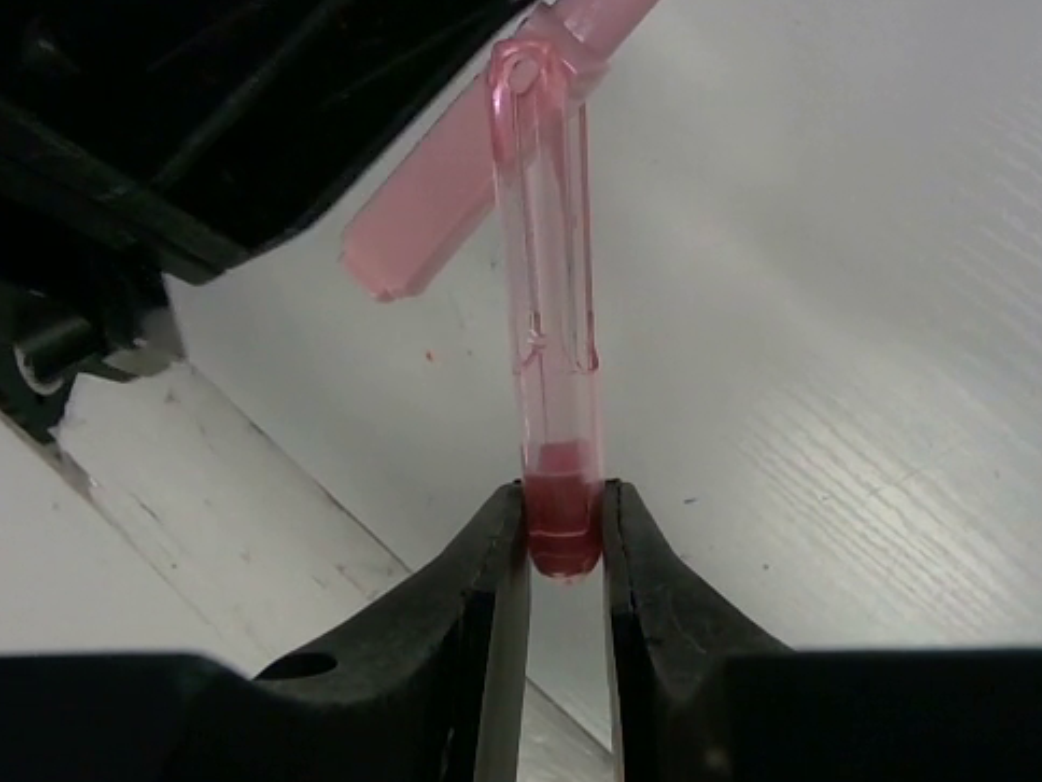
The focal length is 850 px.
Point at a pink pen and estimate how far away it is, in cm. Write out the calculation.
Pixel: (539, 130)
Edges: (529, 37), (580, 575)
Span in the image = sqrt((580 - 529)**2 + (575 - 37)**2) = 540 px
Actual span ~ 8.1 cm
Depth = focal length * actual span / span in the image = 850 * 8.1 / 540 = 12.8 cm
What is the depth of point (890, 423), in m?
0.222
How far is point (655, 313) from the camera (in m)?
0.241
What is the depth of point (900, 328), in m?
0.214
